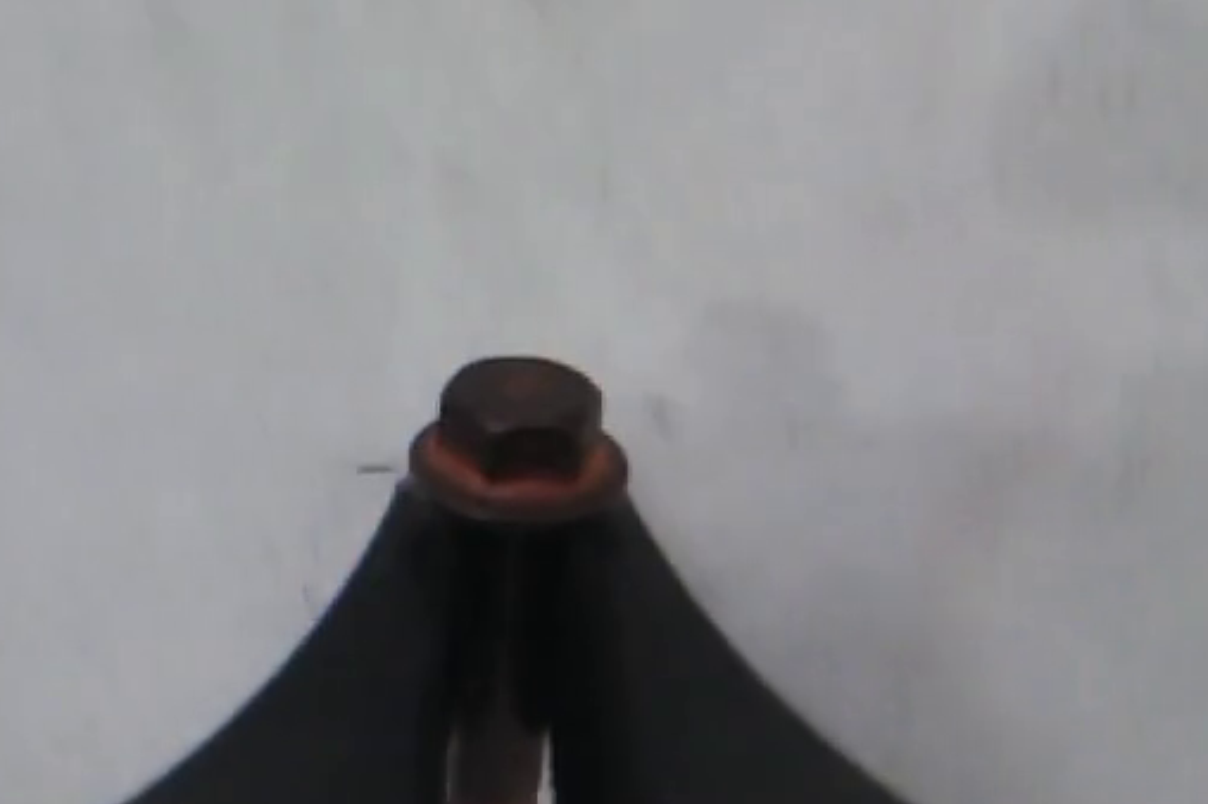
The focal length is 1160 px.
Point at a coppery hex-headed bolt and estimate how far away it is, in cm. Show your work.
Location: (517, 415)
Opposite edges: (438, 418), (600, 418)
Size in the image = 600 - 438 = 162 px
Real size: about 1.4 cm
Depth = focal length * real size / size in the image = 1160 * 1.4 / 162 = 10.0 cm
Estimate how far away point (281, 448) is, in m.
0.139
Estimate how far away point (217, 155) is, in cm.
13.5
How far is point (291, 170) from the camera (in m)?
0.134
